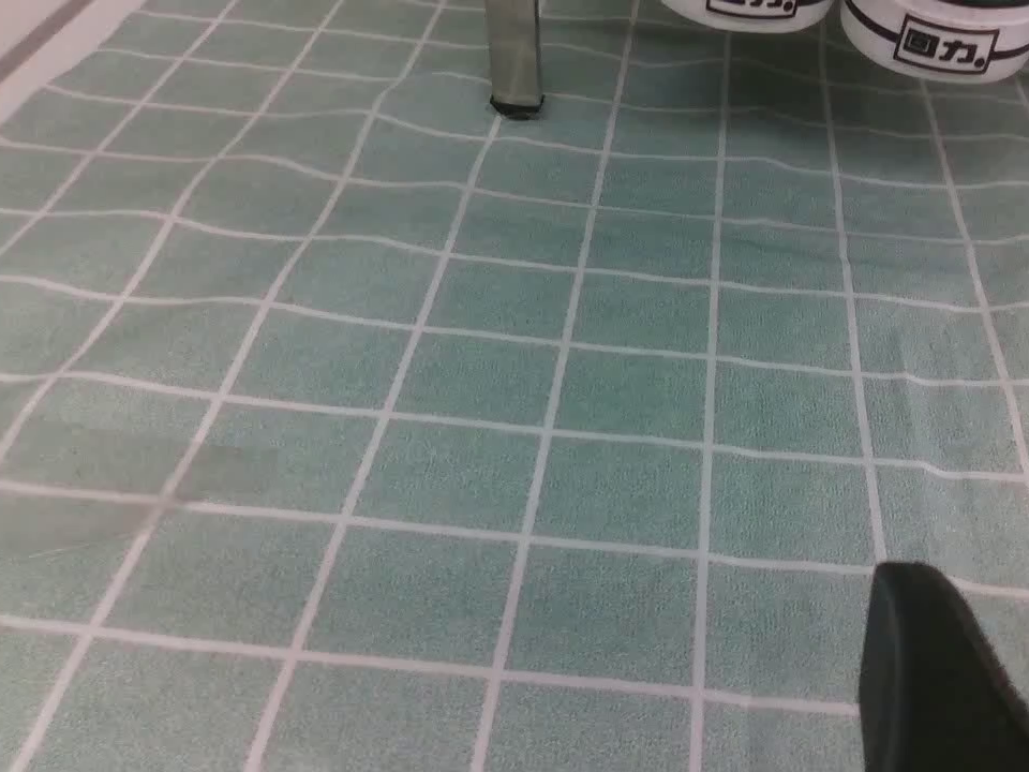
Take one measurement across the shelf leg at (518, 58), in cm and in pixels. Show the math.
Actual size ≈ 2.1 cm
Edge pixels: (489, 60), (540, 58)
Size in the image = sqrt((540 - 489)^2 + (60 - 58)^2) = 51 px
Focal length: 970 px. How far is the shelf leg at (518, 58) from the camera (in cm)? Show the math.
Distance = focal length * actual size / size in the image = 970 * 2.1 / 51 = 39.9 cm
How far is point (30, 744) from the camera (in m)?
0.21
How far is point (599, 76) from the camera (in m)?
0.44
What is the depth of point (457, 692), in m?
0.23
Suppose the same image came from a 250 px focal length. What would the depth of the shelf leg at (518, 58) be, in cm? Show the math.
Distance = focal length * actual size / size in the image = 250 * 2.1 / 51 = 10.3 cm
